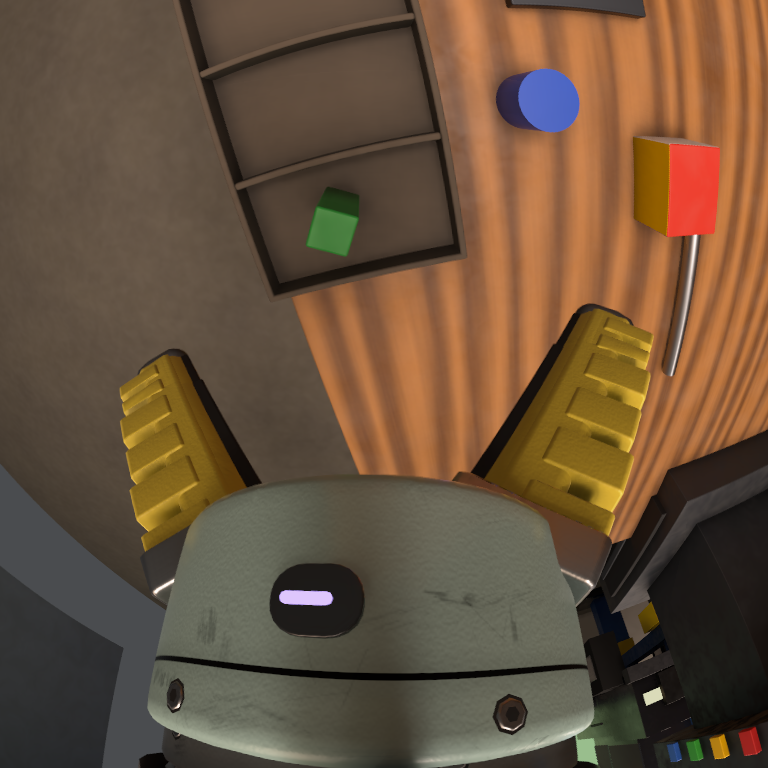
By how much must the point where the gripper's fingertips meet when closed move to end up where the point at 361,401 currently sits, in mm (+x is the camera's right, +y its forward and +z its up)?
(-24, 346, -26)

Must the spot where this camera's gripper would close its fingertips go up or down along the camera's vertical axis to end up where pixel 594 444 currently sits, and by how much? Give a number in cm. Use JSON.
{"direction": "down", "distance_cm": 1.7}

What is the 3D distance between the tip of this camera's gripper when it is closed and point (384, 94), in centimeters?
27.3

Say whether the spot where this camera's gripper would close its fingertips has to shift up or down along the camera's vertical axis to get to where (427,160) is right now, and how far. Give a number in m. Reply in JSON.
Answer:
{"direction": "up", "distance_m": 0.184}

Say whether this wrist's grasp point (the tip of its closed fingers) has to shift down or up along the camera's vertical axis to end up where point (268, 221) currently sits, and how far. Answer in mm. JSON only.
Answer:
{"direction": "up", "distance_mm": 139}

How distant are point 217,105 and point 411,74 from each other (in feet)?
0.527

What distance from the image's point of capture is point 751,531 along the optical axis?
537mm

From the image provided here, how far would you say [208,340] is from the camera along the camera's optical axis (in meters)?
1.379

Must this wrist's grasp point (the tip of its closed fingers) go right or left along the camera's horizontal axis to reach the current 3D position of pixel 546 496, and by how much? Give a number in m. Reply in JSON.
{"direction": "right", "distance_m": 0.028}

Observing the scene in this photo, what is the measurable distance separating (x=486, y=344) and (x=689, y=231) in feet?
0.823

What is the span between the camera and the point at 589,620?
3.625 metres

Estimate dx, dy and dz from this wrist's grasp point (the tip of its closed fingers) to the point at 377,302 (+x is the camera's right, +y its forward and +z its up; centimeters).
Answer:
(-0.5, 27.1, 7.5)

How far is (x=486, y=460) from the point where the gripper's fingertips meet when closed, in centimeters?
5.6

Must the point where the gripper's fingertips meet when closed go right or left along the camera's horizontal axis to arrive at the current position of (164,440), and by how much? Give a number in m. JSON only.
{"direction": "left", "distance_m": 0.047}

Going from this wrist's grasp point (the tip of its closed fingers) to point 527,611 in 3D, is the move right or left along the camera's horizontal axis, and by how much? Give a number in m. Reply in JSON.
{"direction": "right", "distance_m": 0.018}

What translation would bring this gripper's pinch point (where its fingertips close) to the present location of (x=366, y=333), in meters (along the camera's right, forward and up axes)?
(-0.016, 0.292, 0.046)

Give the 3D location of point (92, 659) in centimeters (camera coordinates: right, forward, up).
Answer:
(-431.5, 378.2, -407.8)

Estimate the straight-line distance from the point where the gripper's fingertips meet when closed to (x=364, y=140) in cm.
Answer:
26.1

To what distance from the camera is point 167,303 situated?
50.13 inches

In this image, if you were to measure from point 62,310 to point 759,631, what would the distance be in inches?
89.62
